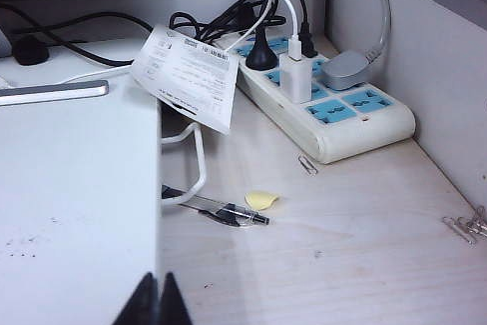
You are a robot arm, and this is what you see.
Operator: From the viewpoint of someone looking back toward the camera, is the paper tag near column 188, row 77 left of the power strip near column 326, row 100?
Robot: No
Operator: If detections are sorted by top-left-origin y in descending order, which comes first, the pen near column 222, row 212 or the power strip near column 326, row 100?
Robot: The pen
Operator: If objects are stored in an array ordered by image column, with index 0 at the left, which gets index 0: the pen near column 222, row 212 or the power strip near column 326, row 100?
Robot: The pen
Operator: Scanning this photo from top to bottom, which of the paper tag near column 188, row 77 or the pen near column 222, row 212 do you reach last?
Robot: The pen
